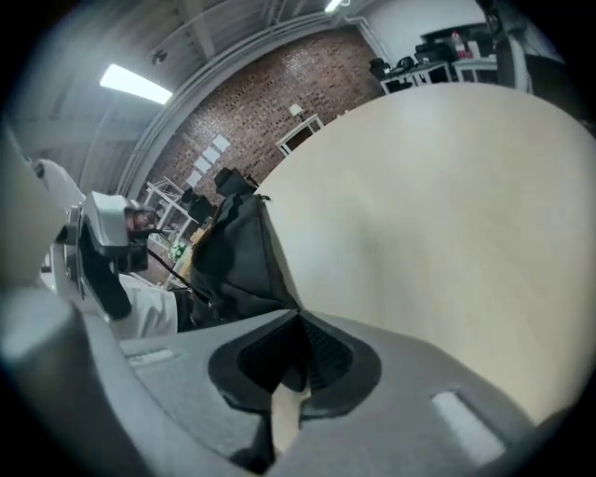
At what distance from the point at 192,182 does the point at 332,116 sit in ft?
10.43

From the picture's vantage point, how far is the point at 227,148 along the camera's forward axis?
2.18 metres

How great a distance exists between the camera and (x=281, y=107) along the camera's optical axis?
6.779 ft

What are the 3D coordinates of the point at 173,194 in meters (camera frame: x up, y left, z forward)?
(0.856, 2.469, 2.115)

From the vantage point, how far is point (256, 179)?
2674 mm

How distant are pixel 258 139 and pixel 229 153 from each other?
0.60 m

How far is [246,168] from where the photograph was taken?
2.49 m

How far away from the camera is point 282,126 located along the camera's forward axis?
226.9 centimetres

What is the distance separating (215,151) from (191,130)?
624 mm

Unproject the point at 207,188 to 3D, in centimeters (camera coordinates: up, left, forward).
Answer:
(99.1, 186.5, 242.0)

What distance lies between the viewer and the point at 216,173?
234.5 centimetres

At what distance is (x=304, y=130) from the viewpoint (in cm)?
242.6

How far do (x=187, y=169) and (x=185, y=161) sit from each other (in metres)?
0.15

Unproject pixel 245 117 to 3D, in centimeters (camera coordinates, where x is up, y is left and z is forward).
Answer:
(218.4, 100.0, 198.6)

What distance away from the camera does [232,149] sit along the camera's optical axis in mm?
2220

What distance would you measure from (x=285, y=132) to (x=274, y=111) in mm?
465

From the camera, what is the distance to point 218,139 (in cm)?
203.6
